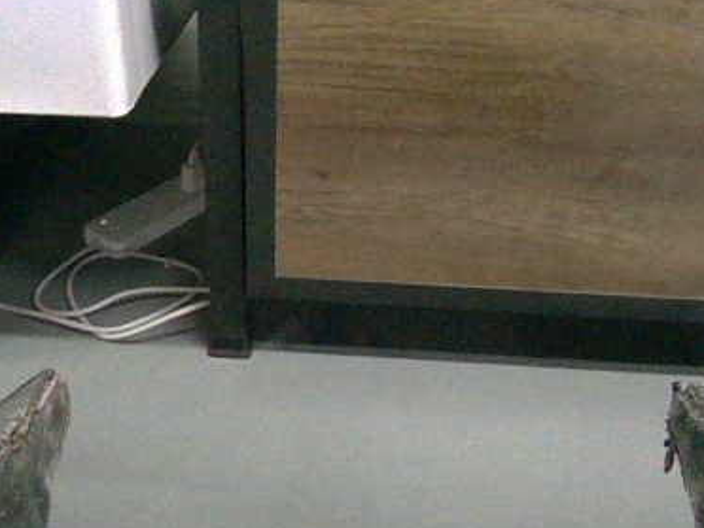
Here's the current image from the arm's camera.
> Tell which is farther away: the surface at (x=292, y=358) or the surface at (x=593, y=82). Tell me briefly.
The surface at (x=292, y=358) is deeper.
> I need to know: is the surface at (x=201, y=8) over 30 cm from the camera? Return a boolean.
true
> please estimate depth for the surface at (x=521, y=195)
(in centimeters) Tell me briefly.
74.0 cm.
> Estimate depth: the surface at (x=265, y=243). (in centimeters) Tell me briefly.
I'd say 78.0 cm.
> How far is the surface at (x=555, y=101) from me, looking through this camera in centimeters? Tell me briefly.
Its depth is about 68.7 cm.
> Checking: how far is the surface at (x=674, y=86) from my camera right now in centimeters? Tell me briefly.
Roughly 68.0 cm.
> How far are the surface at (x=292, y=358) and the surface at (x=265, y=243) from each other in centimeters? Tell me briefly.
Roughly 16.4 cm in a straight line.
